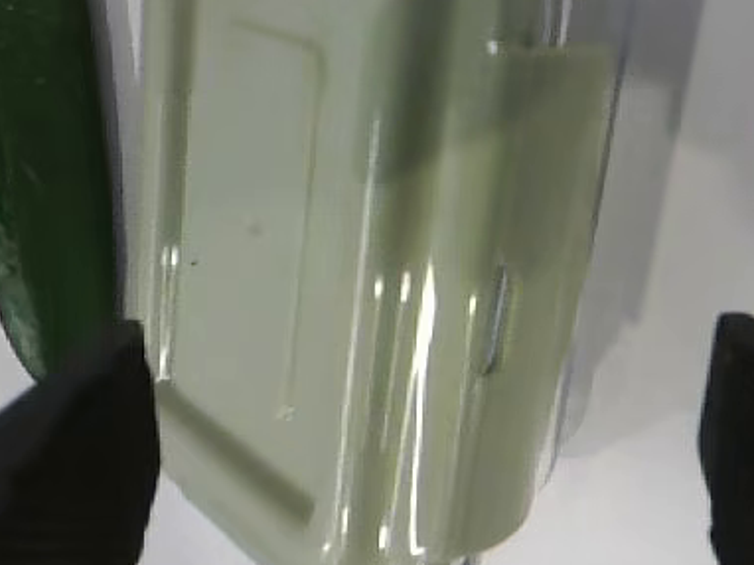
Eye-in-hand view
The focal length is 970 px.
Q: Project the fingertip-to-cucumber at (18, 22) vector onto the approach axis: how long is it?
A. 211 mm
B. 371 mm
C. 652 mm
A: A
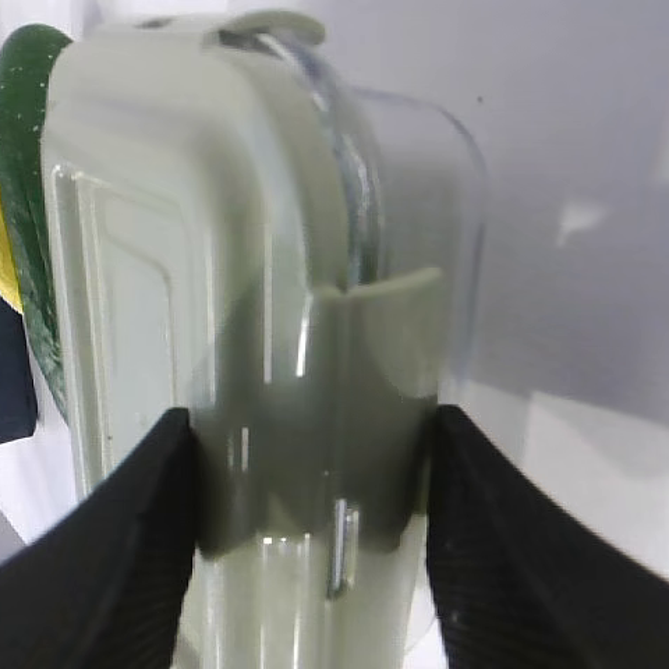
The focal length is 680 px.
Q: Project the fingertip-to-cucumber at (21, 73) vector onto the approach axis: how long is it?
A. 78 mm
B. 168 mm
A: B
